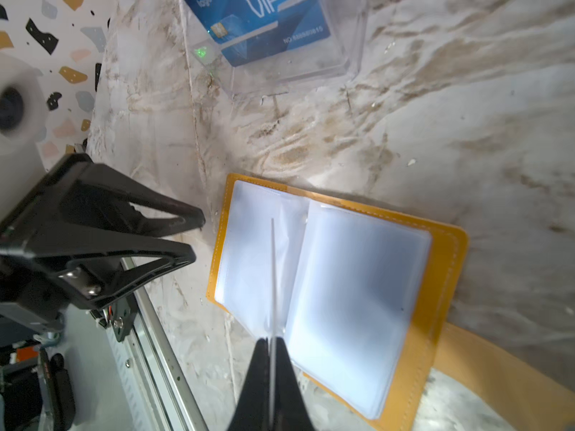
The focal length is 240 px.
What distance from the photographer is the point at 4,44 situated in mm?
356

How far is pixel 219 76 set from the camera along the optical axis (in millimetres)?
208

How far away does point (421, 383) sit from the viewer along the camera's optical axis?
0.117 m

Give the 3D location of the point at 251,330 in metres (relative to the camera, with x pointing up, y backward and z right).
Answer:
(-0.076, -0.171, -0.026)

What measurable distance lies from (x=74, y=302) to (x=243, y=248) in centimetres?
11.5

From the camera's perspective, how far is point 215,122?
213 millimetres

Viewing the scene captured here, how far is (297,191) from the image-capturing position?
160mm

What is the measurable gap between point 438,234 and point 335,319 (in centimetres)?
6.7

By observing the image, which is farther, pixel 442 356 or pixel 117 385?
pixel 117 385

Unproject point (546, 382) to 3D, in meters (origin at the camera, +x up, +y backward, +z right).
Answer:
(-0.053, -0.089, 0.087)

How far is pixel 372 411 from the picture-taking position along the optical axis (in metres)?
0.128

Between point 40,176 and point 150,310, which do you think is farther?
point 150,310

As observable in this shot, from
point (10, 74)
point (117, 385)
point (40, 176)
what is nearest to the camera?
point (10, 74)

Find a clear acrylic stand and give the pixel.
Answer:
[352,59]

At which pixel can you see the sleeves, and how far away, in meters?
(359,283), 0.131 meters

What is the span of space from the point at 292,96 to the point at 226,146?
71 mm

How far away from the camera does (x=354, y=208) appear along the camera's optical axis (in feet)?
0.440

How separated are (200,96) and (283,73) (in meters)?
0.101

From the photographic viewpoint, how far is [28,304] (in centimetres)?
12.7
